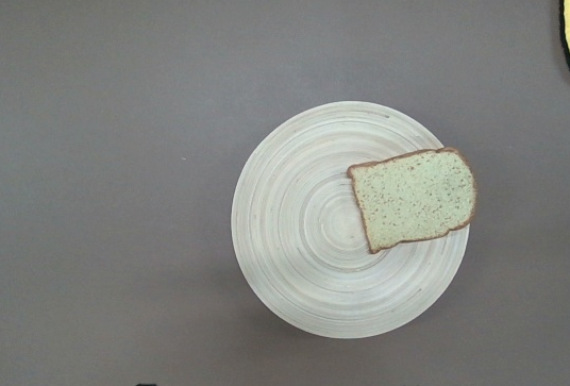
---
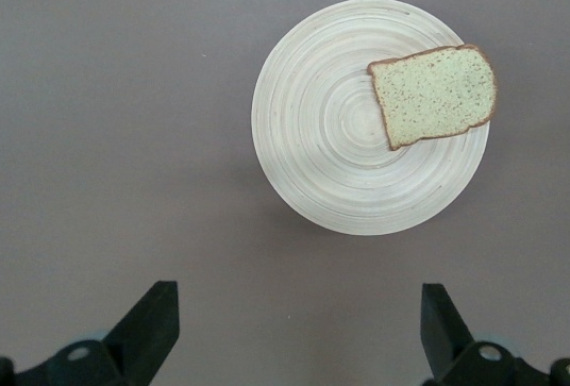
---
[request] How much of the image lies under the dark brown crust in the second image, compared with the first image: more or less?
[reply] More
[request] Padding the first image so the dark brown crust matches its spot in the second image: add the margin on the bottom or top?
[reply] Bottom
